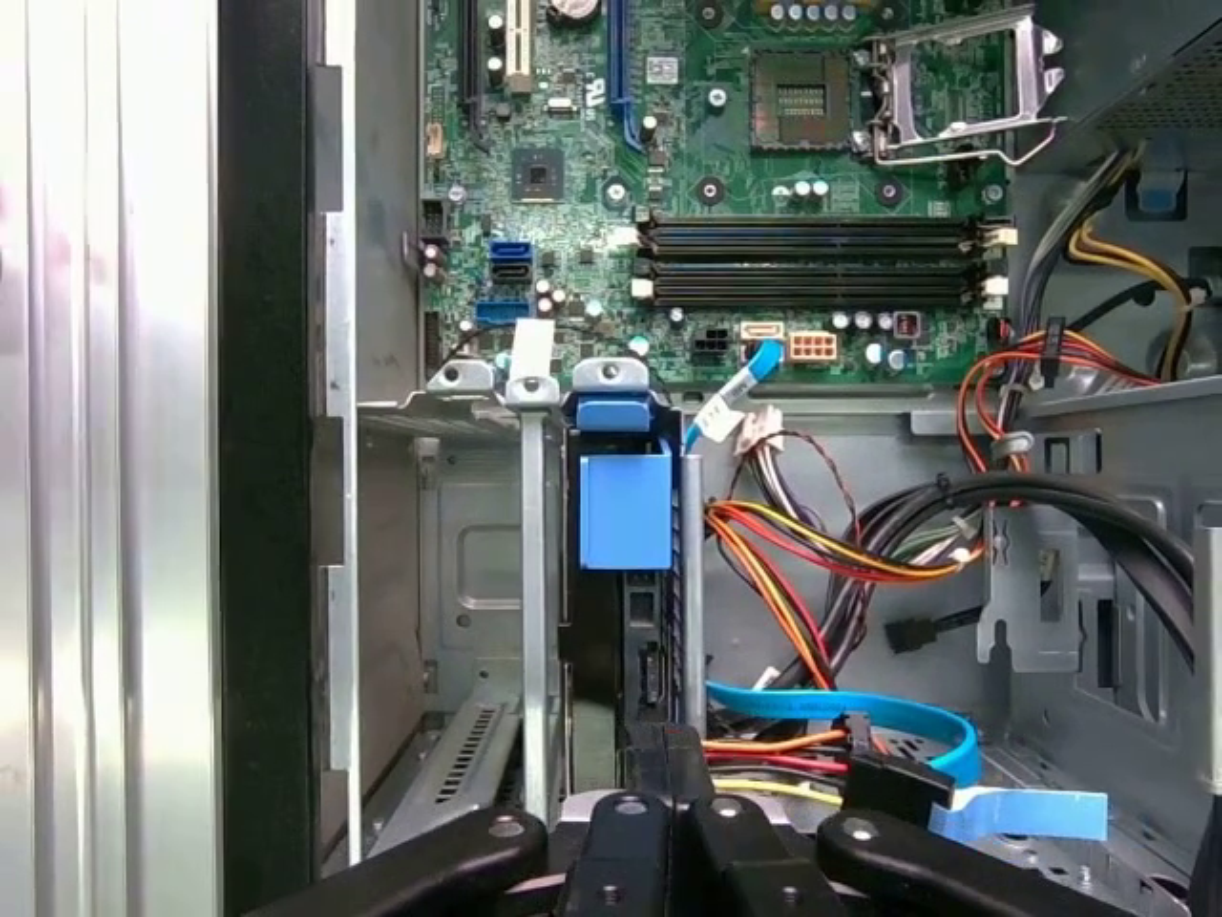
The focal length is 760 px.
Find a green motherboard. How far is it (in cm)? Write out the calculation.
Pixel: (659, 167)
Opposite edges: (424, 193), (1007, 193)
Size in the image = 1007 − 424 = 583 px
True size ≈ 24.4 cm
Distance = focal length × true size / size in the image = 760 × 24.4 / 583 = 31.8 cm
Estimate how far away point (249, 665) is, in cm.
15.7
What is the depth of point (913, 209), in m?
0.317
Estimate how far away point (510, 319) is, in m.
0.311
